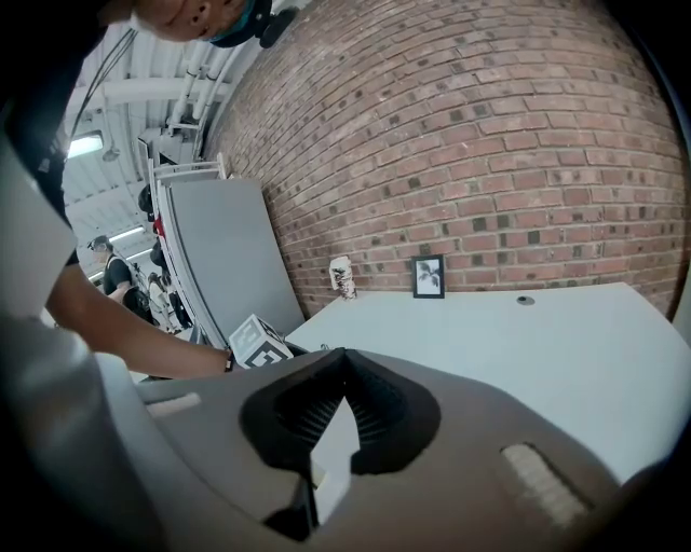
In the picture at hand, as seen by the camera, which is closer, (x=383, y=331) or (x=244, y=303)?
(x=383, y=331)

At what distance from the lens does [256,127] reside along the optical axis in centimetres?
77.2

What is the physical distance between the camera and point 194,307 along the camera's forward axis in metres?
0.561

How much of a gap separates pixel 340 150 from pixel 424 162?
0.332 metres

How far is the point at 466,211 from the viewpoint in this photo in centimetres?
42.2

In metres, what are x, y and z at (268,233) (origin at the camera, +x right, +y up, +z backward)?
(-0.438, 0.216, -0.880)

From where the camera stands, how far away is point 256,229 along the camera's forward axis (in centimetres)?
82.2

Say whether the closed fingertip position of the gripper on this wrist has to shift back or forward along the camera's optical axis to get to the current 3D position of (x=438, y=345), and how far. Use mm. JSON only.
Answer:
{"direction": "forward", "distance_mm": 232}

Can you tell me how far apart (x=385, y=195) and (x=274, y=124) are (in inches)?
30.60

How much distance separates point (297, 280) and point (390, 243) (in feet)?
2.240

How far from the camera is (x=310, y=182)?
2.336 feet

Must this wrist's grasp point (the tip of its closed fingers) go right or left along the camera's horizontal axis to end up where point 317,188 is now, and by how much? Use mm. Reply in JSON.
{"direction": "left", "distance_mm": 114}

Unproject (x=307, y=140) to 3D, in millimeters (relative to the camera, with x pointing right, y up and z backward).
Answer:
(-172, 602, -630)

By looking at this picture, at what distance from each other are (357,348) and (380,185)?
1.779 feet

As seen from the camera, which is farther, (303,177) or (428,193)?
(303,177)

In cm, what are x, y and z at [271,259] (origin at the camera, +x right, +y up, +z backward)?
(-41.7, 6.6, -89.0)

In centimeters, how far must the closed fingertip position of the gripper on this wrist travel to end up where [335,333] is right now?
43.1

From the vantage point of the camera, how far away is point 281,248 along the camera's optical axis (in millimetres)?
1032

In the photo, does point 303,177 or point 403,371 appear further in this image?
point 303,177

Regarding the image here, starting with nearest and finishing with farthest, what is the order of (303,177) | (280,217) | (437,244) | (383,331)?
(383,331), (437,244), (303,177), (280,217)

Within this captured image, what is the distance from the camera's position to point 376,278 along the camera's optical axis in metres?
0.704

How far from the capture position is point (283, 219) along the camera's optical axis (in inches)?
35.99

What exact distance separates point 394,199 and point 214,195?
823 mm

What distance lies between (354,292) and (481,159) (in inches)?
25.75

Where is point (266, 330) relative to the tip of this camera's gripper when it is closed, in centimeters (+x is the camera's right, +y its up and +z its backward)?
(-11.9, -4.3, -13.5)

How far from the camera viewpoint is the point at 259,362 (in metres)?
0.215

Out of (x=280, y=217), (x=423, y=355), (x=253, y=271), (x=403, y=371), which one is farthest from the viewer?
(x=280, y=217)
